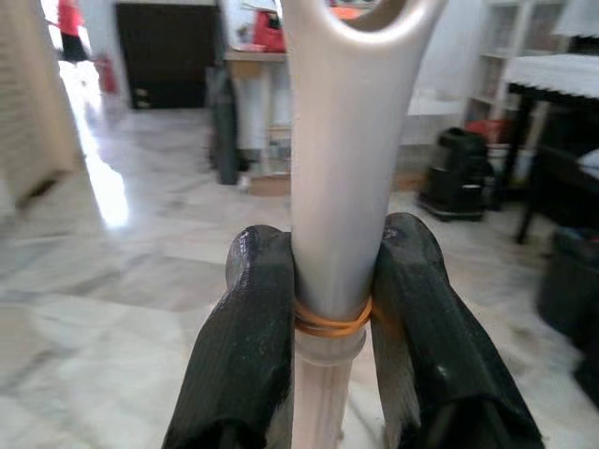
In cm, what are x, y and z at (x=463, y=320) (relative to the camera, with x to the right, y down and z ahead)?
(2.7, 1.6, 6.4)

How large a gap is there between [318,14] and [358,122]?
0.018m

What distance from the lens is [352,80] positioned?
60 millimetres

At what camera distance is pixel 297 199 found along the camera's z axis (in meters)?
0.078

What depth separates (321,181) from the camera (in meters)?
0.071

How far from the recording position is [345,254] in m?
0.079

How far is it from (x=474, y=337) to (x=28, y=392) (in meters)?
1.204

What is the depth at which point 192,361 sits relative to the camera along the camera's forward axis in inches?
2.44

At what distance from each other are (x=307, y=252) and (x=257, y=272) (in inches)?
0.49

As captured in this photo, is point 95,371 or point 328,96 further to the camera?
point 95,371

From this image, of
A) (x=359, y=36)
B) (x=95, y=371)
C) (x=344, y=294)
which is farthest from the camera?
(x=95, y=371)

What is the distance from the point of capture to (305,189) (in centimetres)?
7.4

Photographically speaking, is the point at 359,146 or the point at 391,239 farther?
the point at 391,239

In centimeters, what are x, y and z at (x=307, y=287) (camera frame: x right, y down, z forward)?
(0.1, 1.5, 8.6)

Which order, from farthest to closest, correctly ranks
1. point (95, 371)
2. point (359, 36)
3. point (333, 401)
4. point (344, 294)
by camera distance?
point (95, 371) > point (333, 401) > point (344, 294) > point (359, 36)

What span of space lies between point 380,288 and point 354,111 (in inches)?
1.47

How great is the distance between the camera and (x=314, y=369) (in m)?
0.107

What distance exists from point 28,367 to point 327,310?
4.025ft

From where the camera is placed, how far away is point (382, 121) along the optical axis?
2.56 inches

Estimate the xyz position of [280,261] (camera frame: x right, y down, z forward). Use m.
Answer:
(-0.005, 0.008, 0.079)

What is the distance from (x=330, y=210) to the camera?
0.074 meters

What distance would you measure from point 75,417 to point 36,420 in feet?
0.285

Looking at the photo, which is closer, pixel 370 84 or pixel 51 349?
pixel 370 84
